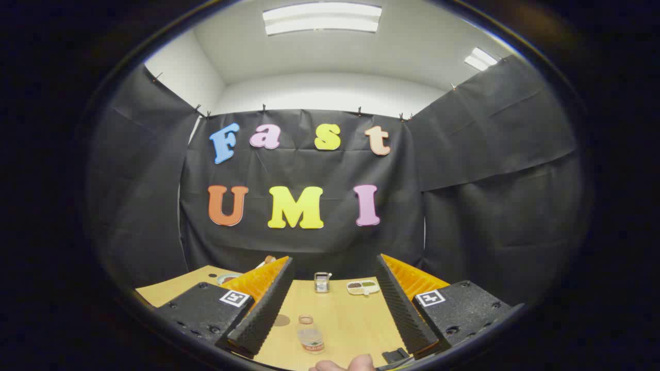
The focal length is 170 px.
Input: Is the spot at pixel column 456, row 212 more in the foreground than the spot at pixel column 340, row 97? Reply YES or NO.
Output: YES.
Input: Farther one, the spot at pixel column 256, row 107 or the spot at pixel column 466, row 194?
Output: The spot at pixel column 256, row 107.
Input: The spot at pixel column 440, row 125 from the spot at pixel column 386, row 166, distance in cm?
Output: 54.2 centimetres.
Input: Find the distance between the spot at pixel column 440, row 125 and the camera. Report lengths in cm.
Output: 94.0 centimetres.
